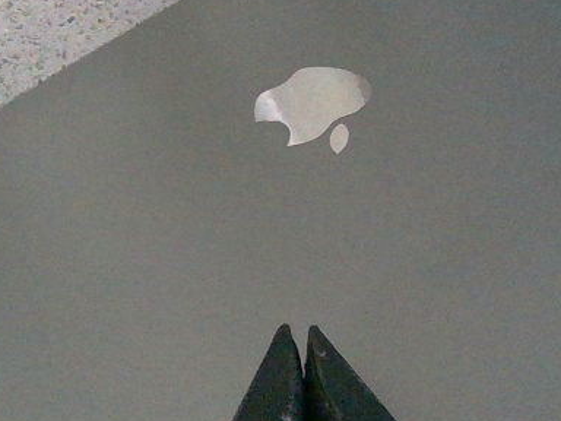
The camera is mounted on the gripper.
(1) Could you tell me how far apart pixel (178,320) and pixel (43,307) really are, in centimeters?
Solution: 4.9cm
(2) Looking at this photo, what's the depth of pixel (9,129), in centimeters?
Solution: 22.5cm
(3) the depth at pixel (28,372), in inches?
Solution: 7.4in
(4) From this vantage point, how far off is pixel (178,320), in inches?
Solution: 7.4in
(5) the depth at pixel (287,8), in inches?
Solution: 9.6in
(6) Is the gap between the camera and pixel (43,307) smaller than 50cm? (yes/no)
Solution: yes
